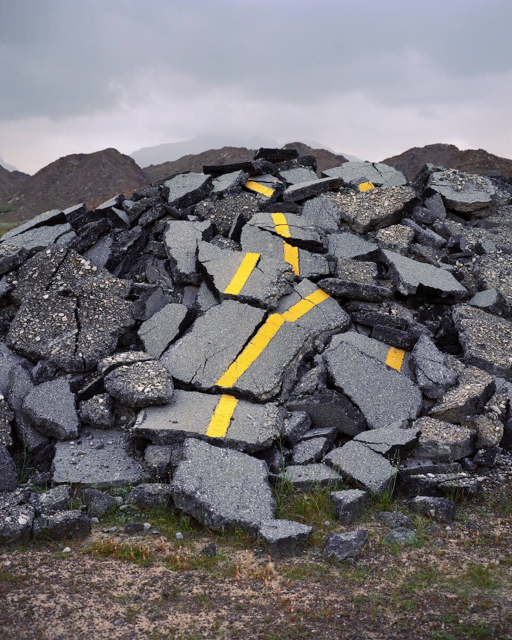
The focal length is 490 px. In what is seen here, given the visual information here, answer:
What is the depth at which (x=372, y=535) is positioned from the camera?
3945mm

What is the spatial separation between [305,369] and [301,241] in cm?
216

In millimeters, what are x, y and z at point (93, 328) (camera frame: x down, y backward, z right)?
(108, -5988, -1992)

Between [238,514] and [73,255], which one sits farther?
[73,255]

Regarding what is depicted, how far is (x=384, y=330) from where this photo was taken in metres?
6.02

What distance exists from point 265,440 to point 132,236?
420 centimetres

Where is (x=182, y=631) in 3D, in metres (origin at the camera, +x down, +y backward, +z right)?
(1.88, -2.94, -0.44)

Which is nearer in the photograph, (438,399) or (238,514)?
(238,514)

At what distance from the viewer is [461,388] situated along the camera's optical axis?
5.40m

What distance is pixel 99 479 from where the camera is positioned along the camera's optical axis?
4523 mm

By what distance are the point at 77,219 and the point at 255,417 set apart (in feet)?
16.4

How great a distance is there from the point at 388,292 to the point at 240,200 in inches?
118

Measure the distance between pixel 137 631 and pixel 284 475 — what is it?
192 centimetres

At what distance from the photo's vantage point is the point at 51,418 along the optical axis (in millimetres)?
4898

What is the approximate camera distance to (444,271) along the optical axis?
7.09 metres

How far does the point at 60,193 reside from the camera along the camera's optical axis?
31.8 meters

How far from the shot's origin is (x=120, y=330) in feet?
19.9

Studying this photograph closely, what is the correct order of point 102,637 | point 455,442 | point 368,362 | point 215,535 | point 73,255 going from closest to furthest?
point 102,637 < point 215,535 < point 455,442 < point 368,362 < point 73,255

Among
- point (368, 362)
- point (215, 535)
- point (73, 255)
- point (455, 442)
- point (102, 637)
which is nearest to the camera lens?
point (102, 637)

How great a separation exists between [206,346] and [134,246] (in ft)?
8.07

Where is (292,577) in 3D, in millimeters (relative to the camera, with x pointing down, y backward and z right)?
(1821, -3449, 254)

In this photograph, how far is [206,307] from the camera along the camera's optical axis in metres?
6.30
